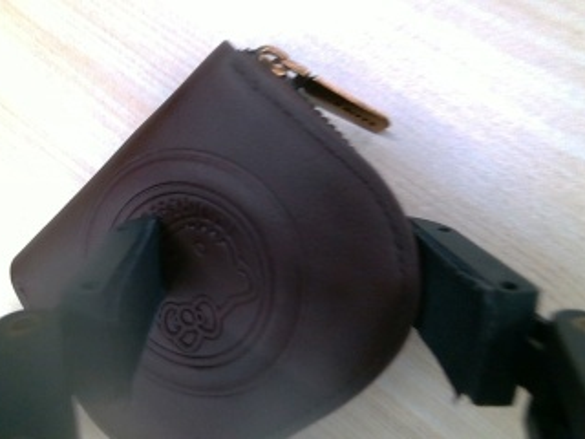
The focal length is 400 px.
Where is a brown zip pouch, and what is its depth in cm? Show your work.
Location: (284, 317)
Opposite edges: (118, 153), (360, 389)
Size in the image = sqrt((360 - 118)^2 + (389 - 153)^2) = 338 px
Actual size: about 8.8 cm
Distance from the camera = focal length * actual size / size in the image = 400 * 8.8 / 338 = 10.4 cm
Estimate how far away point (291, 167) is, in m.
0.091
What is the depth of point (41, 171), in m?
0.142
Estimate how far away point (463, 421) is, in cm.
11.6
